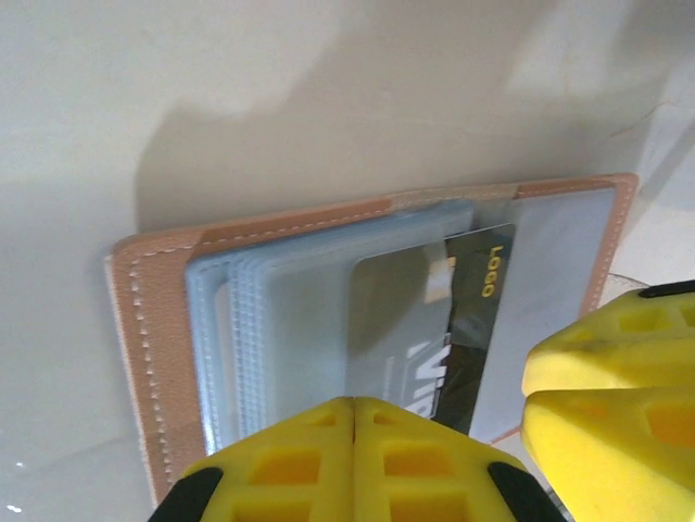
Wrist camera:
**Question:** left or right of the gripper, the card holder seen at (152, 326)?
**Answer:** left

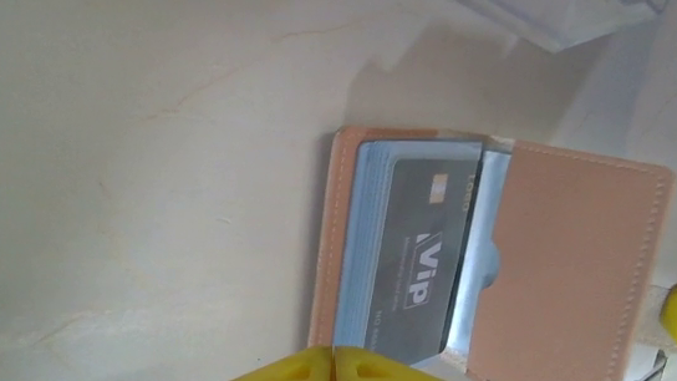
**Question:** left or right of the gripper, the card holder seen at (549, 277)?
**Answer:** right

